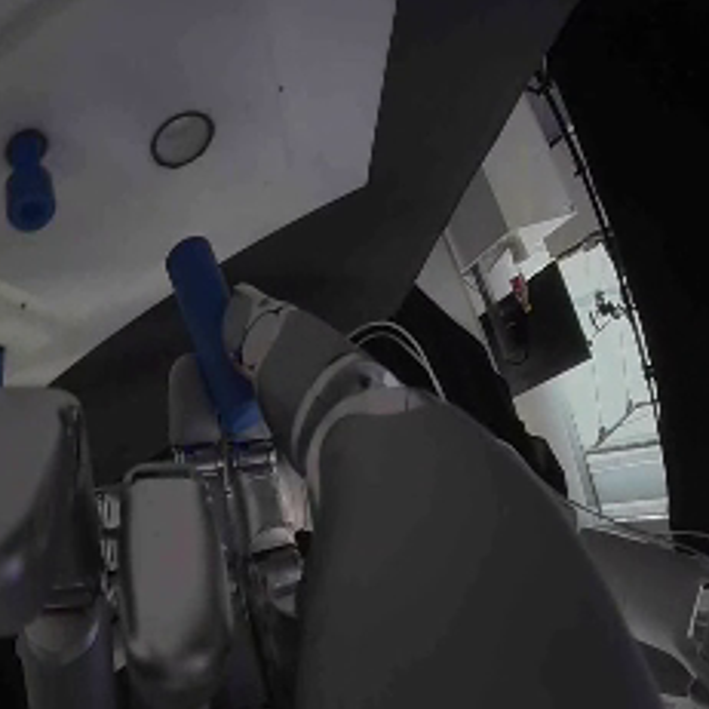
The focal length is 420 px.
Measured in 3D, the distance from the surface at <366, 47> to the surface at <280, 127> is 4.1 cm.
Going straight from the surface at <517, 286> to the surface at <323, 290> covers 143.5 cm.
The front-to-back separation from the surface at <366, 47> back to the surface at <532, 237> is 147.6 cm.
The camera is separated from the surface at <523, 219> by 150.4 cm.
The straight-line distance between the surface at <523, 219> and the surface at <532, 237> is 14.6 cm.
